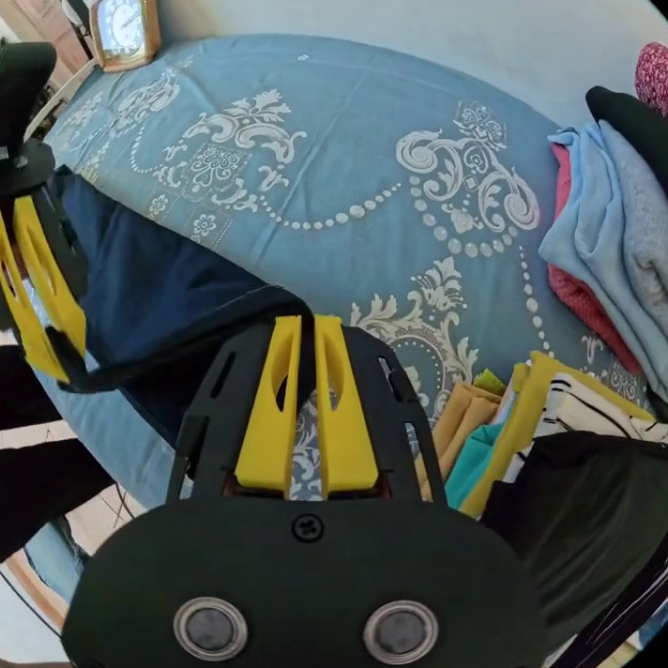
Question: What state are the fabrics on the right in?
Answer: They are folded and piled together.

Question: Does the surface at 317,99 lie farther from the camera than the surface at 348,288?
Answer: yep

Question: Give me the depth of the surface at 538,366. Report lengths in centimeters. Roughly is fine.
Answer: 15cm

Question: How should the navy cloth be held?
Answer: Pinch its edge with both grippers.

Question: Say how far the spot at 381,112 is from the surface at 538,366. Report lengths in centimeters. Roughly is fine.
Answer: 34cm

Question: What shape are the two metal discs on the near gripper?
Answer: They are round.

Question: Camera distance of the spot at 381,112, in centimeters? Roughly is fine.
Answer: 27cm

